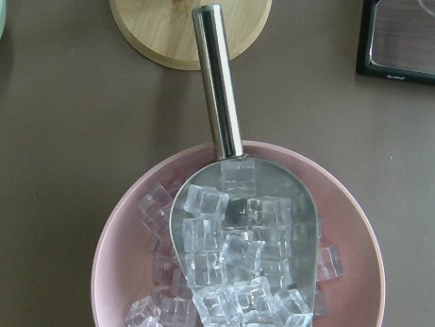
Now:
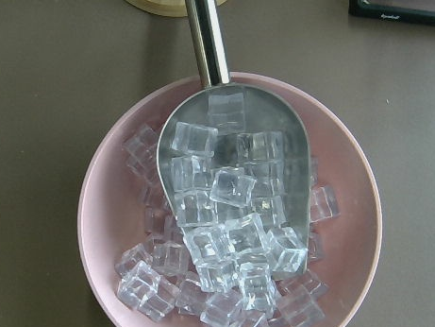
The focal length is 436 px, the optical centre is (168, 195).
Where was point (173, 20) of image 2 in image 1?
[185, 73]
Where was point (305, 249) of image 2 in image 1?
[310, 314]
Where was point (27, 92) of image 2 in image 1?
[42, 139]
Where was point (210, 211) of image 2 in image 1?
[220, 272]
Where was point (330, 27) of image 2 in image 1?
[337, 85]
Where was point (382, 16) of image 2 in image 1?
[388, 76]
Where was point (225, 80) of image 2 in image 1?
[239, 152]
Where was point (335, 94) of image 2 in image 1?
[340, 150]
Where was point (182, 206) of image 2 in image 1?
[192, 266]
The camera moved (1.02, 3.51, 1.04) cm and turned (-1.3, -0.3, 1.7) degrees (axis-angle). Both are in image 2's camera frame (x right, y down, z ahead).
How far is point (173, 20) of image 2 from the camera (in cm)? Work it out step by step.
In image 1: (185, 73)
Lens distortion: small
With the camera's turn undone = (185, 73) rotated by (1.3, 0.3, -1.7) degrees = (184, 62)
Shift in y = 62 - 20 = 42 px
Pixels from centre = 62 - 195 = -133 px
Depth = (focal length · move down - pixels from centre · move ahead) / shift = (436 · 3.51 - (-133) · 1.04) / 42 = (1530.36 - (-138.32)) / 42 = 1668.68 / 42 = 39.7 cm
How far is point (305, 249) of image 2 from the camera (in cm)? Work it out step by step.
In image 1: (310, 314)
Lens distortion: small
With the camera's turn undone = (310, 314) rotated by (1.3, 0.3, -1.7) degrees = (315, 299)
Shift in y = 299 - 249 = 50 px
Pixels from centre = 299 - 195 = 104 px
Depth = (focal length · move down - pixels from centre · move ahead) / shift = (436 · 3.51 - 104 · 1.04) / 50 = (1530.36 - 108.16) / 50 = 1422.2 / 50 = 28.4 cm
